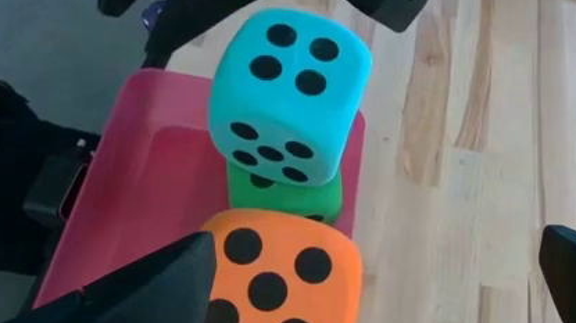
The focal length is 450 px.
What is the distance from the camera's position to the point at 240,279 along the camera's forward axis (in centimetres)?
19.8

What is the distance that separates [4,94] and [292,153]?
0.652 m

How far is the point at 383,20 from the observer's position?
15.9cm

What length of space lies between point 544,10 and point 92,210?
1.706 feet

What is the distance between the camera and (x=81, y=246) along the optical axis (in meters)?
0.324

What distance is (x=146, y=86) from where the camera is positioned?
37.1 cm

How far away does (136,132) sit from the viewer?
385 mm

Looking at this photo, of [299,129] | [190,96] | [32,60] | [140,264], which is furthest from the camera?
[32,60]

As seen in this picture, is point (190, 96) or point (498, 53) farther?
point (498, 53)

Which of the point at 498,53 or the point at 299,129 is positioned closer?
the point at 299,129

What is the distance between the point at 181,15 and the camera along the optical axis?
0.194 meters

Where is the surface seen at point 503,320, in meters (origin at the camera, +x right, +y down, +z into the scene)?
(0.176, 0.131, 0.346)

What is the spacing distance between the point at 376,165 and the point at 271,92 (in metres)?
0.191

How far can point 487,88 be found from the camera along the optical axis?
0.452m

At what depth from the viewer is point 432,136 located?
0.423 m

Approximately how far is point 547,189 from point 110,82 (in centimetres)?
130.3

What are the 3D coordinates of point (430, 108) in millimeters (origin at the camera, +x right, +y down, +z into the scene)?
(142, -53, 437)

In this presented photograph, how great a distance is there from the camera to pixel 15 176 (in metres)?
0.530

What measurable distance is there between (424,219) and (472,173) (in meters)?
0.070

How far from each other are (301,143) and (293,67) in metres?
0.042

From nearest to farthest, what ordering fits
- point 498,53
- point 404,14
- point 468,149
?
point 404,14
point 468,149
point 498,53

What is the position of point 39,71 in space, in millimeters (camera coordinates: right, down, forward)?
(-721, -263, 1430)
